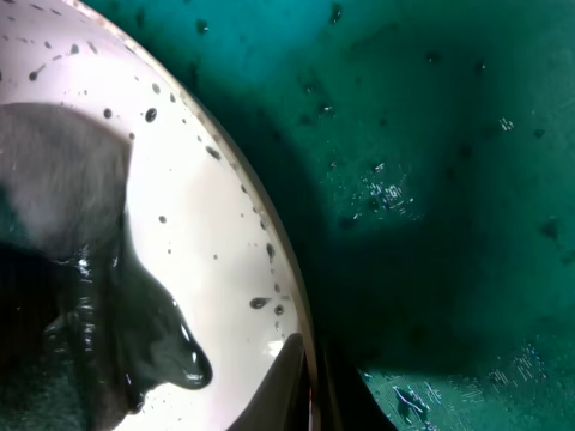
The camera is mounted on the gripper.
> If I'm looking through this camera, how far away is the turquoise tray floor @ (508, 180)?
approx. 7.2 centimeters
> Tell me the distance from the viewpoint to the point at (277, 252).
approx. 8.7 centimeters
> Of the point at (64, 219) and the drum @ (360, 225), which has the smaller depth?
no drum in this image
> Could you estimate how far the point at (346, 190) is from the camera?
approx. 8.5 centimeters
